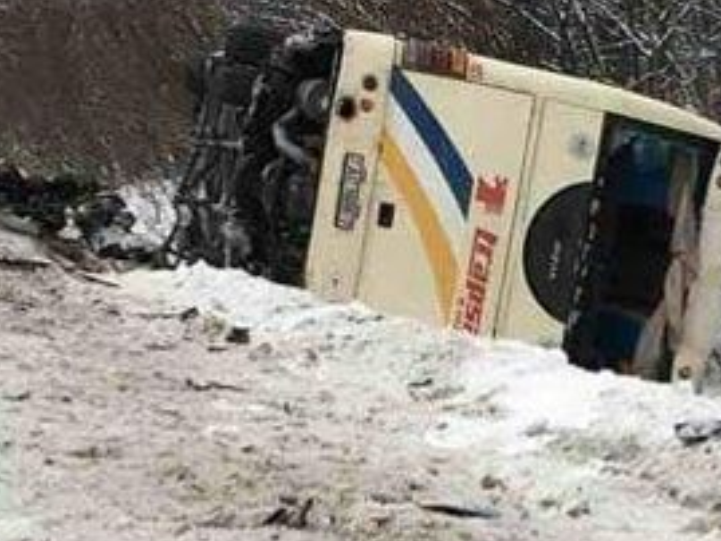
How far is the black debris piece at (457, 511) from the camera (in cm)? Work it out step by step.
Opposite edges: (419, 506), (495, 516)
Real size ≈ 24.2 cm
Apparent size = √((495 − 419)² + (516 − 506)²) = 77 px
Focal length ≈ 1780 px
Distance from the camera = focal length × real size / apparent size = 1780 × 24.2 / 77 = 559.4 cm
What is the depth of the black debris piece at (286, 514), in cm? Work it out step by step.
Opposite edges: (263, 519), (310, 519)
Real size ≈ 14.1 cm
Apparent size = 310 − 263 = 47 px
Distance from the camera = focal length × real size / apparent size = 1780 × 14.1 / 47 = 534.0 cm
